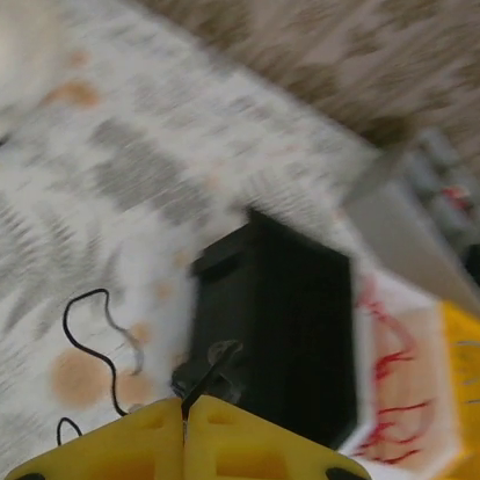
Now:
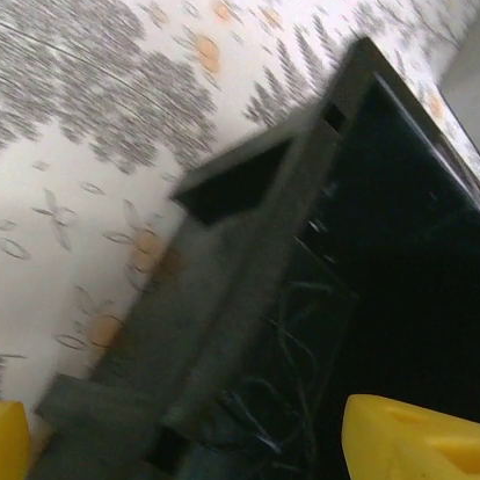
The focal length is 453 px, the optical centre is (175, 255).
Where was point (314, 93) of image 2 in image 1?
[264, 203]
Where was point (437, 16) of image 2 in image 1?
[343, 169]
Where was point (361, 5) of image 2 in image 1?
[295, 162]
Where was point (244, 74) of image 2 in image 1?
[227, 192]
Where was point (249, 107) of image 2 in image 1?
[229, 207]
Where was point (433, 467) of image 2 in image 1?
on the gripper
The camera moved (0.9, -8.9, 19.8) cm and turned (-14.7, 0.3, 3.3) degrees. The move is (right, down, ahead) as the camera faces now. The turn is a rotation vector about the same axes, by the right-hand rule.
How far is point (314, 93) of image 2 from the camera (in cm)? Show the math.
In image 1: (264, 203)
Lens distortion: small
With the camera's turn undone = (264, 203) rotated by (14.7, -0.3, -3.3) degrees = (261, 74)
Parallax in x = 261 - 314 = -53 px
Pixels from centre = 261 - 175 = 86 px
Depth = (focal length * move right - pixels from centre * move ahead) / parallax = (453 * 0.9 - 86 * 19.8) / (-53) = (407.7 - 1702.8) / (-53) = -1295.1 / (-53) = 24.4 cm
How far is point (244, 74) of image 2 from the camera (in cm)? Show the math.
In image 1: (227, 192)
Lens distortion: small
With the camera's turn undone = (227, 192) rotated by (14.7, -0.3, -3.3) degrees = (221, 63)
Parallax in x = 221 - 244 = -23 px
Pixels from centre = 221 - 175 = 46 px
Depth = (focal length * move right - pixels from centre * move ahead) / parallax = (453 * 0.9 - 46 * 19.8) / (-23) = (407.7 - 910.8) / (-23) = -503.1 / (-23) = 21.9 cm
